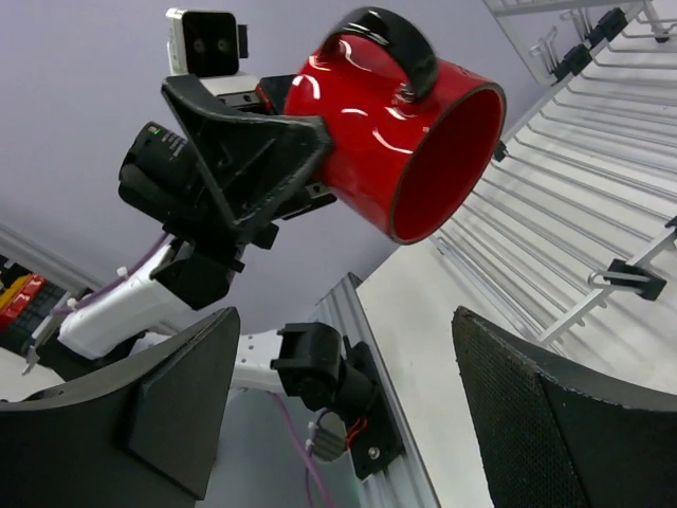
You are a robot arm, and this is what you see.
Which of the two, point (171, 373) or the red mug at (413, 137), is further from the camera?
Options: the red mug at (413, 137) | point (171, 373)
the red mug at (413, 137)
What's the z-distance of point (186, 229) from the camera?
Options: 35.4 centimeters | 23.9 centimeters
35.4 centimeters
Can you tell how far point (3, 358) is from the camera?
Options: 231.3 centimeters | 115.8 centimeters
231.3 centimeters
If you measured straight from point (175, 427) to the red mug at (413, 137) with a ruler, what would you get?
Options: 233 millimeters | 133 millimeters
133 millimeters
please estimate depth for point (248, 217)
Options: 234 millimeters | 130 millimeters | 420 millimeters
234 millimeters
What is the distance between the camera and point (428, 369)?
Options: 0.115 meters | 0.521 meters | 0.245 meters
0.521 meters
